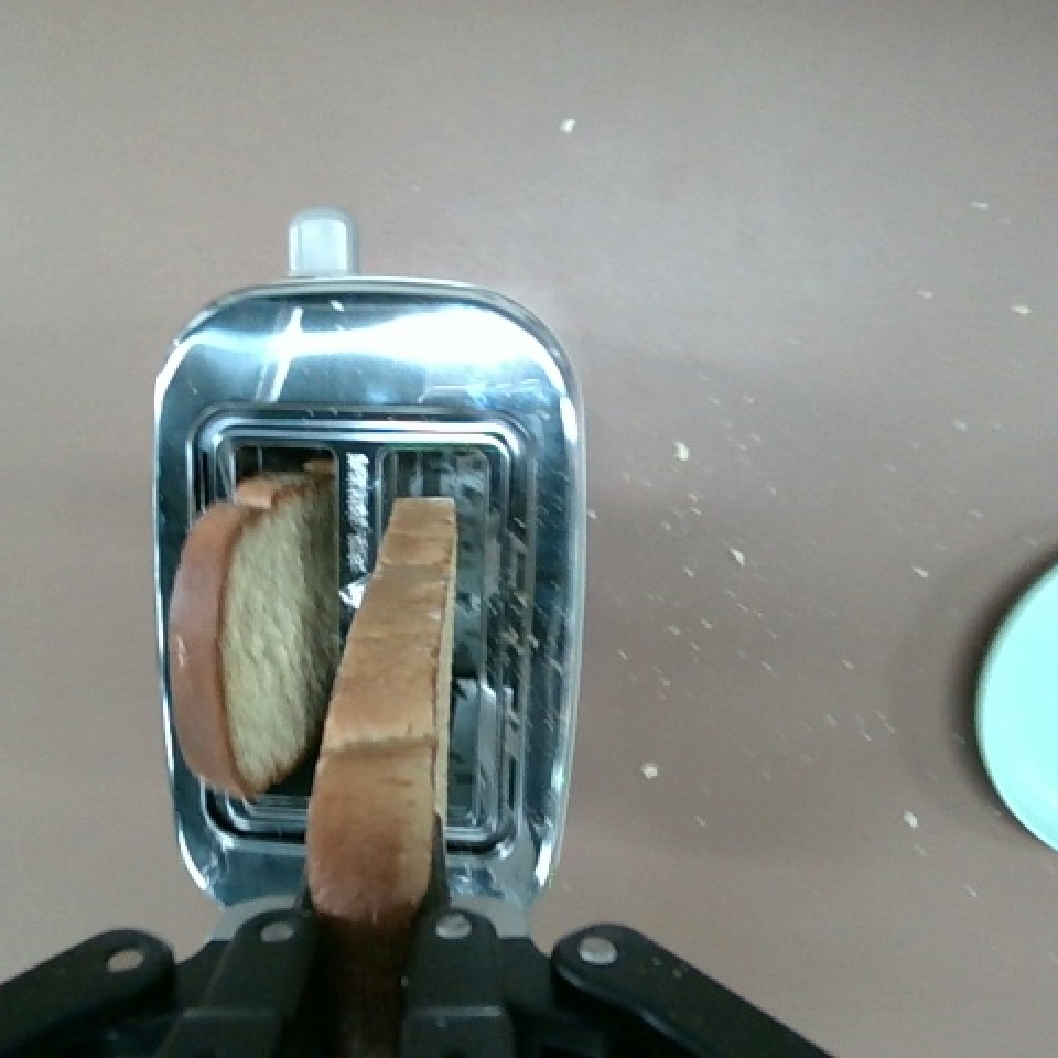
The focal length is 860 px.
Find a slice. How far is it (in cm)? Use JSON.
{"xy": [254, 607], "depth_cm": 27.4}
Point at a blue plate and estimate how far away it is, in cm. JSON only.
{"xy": [1056, 677], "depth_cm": 45.2}
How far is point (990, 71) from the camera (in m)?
0.405
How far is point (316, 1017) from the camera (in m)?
0.119
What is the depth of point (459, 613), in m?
0.299
